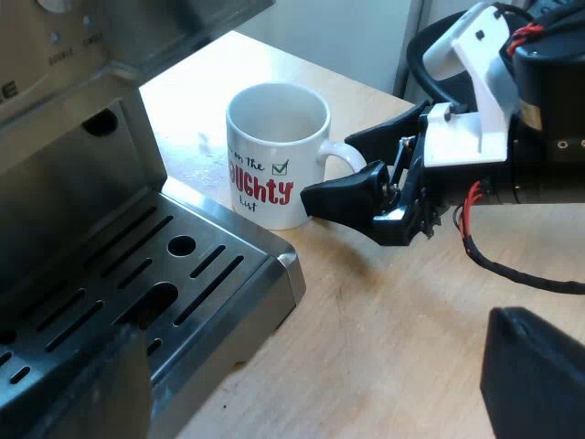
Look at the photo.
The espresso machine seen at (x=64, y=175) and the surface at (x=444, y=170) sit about 234 millimetres from each other.
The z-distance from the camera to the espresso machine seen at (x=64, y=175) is 337 millimetres.
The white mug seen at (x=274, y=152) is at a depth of 401 millimetres.
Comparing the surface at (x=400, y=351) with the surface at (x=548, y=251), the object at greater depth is the surface at (x=548, y=251).
